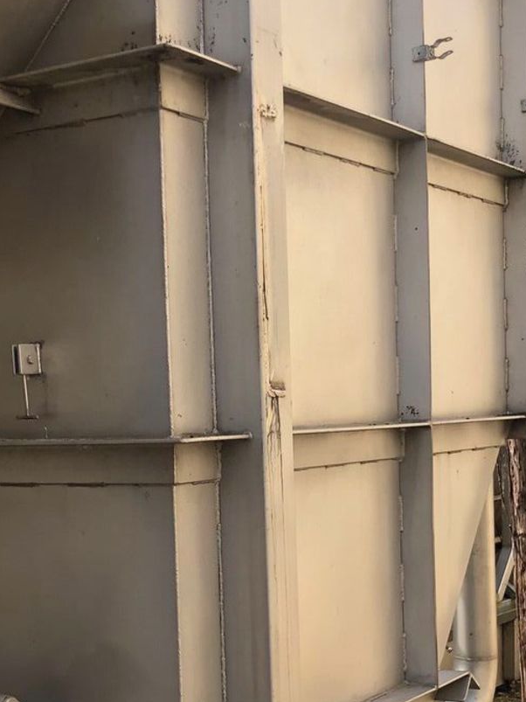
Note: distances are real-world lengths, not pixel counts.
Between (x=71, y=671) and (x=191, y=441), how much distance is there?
543 mm

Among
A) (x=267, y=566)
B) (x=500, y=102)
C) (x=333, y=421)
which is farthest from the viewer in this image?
(x=500, y=102)

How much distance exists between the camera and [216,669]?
2513 mm

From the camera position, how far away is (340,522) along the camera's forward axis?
2.99m

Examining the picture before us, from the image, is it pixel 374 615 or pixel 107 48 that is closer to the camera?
pixel 107 48

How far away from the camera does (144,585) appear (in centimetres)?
245

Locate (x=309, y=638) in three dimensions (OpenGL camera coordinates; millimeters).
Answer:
(103, -629, -2851)

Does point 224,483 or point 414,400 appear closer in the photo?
point 224,483

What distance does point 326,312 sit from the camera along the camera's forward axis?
117 inches

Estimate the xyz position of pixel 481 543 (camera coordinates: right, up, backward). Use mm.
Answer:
(949, -838, -5723)

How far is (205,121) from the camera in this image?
8.51ft

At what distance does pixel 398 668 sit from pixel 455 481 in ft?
1.74

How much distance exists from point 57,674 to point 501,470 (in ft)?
20.4

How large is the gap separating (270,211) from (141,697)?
962 millimetres

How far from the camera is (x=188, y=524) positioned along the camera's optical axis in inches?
96.6

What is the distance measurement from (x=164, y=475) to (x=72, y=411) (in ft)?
0.83

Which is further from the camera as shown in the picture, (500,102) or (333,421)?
(500,102)

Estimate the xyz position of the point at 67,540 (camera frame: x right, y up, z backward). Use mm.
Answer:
(-380, -369, -2545)

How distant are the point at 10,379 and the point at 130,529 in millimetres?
412

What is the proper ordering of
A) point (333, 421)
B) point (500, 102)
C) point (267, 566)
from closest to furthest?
point (267, 566)
point (333, 421)
point (500, 102)

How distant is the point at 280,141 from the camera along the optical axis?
2646 mm

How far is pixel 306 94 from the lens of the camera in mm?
2832

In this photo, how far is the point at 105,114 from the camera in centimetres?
253
